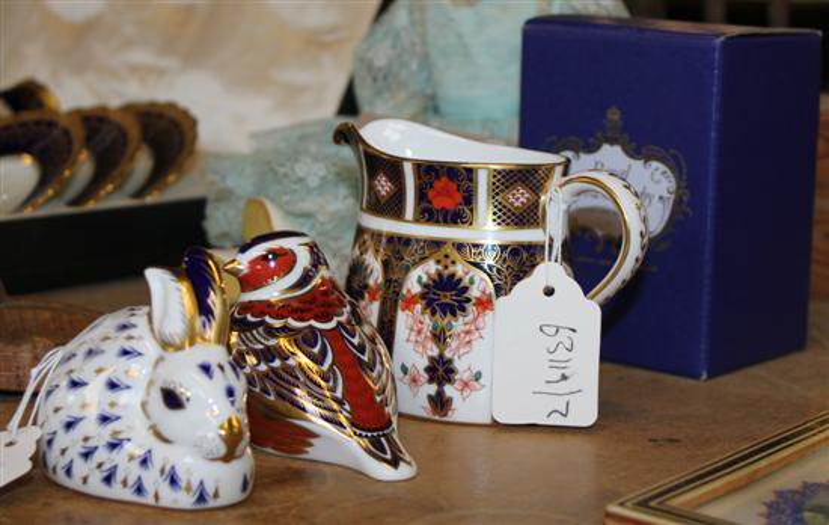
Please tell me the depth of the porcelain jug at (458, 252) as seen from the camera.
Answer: 65.6 centimeters
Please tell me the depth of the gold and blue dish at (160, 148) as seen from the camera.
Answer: 90.3 centimeters
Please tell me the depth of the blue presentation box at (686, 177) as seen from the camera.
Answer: 71.1 centimeters
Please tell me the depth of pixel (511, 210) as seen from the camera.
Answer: 65.4 centimeters
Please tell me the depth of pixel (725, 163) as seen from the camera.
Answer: 70.8 centimeters
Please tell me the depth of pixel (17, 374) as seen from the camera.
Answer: 67.5 centimeters
